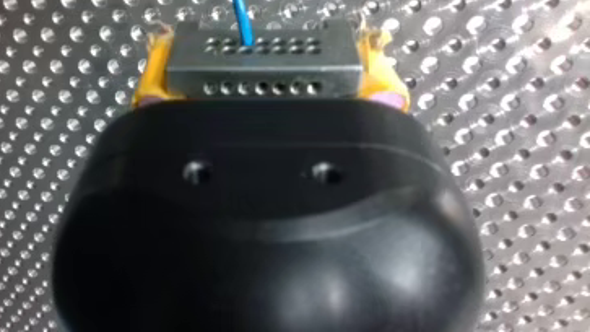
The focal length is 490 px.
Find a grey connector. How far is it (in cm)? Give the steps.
Pixel: (301, 62)
Edges: (169, 59), (360, 59)
Size in the image = 360 - 169 = 191 px
Actual size ≈ 4.6 cm
Distance = focal length * actual size / size in the image = 490 * 4.6 / 191 = 11.8 cm
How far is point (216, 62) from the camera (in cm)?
11.8
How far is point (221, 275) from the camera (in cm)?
6.7
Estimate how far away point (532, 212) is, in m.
0.274
